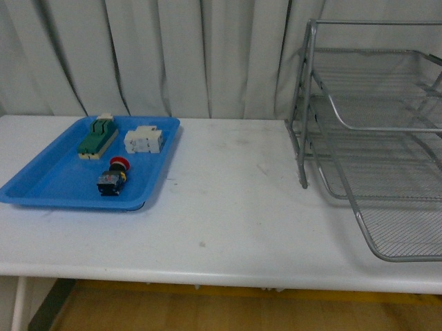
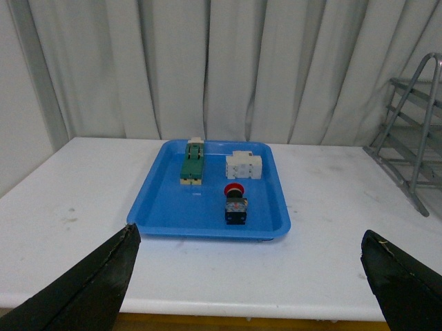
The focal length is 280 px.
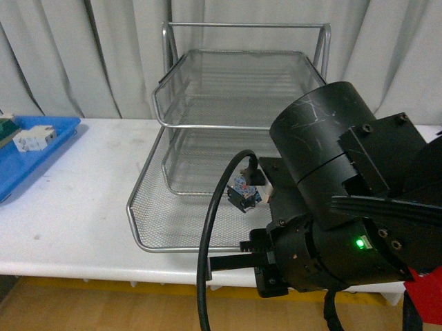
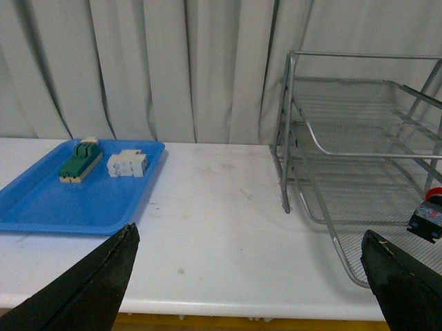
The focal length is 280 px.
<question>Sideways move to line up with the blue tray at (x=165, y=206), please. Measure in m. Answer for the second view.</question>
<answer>0.112 m to the left</answer>
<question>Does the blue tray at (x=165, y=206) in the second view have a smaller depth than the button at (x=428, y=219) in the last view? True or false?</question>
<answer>False</answer>
